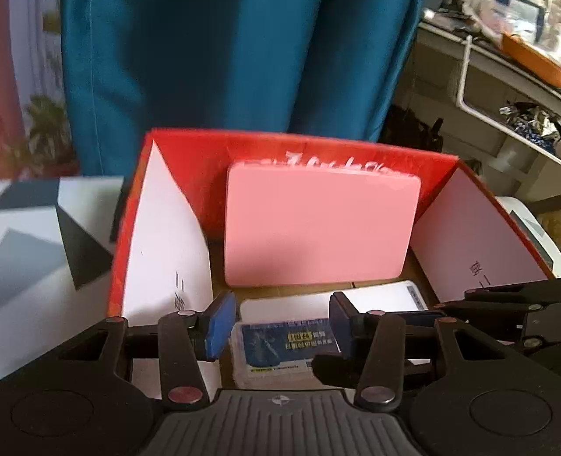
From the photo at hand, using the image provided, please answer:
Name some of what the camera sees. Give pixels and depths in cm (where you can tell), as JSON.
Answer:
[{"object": "pink slab", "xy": [317, 228], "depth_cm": 28.0}, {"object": "red box", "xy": [331, 153], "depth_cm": 27.4}, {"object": "small clear plastic case", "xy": [287, 345]}]

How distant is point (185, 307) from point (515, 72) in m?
0.56

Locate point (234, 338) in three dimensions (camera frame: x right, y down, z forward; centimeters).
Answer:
(-3.2, 7.6, 21.5)

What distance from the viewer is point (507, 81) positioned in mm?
407

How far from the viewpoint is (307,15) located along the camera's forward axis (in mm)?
265

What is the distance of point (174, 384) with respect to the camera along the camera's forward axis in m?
0.06

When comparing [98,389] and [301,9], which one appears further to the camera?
[301,9]

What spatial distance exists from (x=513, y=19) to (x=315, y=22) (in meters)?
0.57

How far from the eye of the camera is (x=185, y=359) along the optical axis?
75 mm

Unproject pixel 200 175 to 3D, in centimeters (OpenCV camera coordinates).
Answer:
(-6.7, -4.3, 26.4)

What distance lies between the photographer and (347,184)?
0.899 feet

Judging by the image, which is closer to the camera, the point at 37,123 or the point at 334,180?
the point at 334,180

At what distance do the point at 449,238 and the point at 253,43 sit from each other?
27.4cm

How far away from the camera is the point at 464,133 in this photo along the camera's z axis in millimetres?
937

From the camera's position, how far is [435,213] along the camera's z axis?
0.33 metres

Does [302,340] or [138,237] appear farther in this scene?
[302,340]

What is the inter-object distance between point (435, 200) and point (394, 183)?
0.271 feet

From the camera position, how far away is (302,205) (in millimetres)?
270
